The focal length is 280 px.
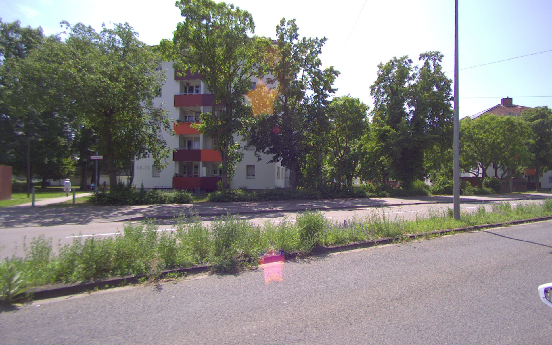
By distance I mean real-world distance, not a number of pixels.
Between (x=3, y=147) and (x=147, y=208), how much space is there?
124ft

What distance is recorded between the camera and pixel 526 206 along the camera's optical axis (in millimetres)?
11953

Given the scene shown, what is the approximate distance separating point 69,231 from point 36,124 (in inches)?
1775

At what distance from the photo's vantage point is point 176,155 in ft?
93.8

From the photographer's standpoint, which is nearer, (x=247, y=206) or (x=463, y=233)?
(x=463, y=233)

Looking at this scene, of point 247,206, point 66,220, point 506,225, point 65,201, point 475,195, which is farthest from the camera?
point 475,195

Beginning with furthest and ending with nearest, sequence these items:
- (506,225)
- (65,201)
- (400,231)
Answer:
(65,201) > (506,225) > (400,231)

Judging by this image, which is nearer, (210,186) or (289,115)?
(289,115)

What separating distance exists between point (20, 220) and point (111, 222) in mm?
3107

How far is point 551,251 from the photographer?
5889mm

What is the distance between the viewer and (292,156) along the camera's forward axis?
833 inches

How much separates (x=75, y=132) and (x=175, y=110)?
26.1 m

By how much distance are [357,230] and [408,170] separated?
2414cm

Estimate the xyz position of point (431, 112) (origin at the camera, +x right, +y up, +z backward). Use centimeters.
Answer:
(1437, 556, -2648)

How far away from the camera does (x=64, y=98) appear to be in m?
13.1

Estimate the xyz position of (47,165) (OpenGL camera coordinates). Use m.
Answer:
(-34.06, 1.27, -41.70)

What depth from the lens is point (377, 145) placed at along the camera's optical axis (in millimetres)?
26911

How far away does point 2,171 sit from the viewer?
19.0m

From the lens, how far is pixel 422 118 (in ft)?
96.7

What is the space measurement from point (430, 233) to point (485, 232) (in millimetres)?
1848

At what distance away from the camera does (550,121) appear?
41.5 metres

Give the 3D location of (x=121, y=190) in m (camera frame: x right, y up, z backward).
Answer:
(-8.85, -0.86, -16.00)

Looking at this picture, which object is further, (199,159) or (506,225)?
(199,159)
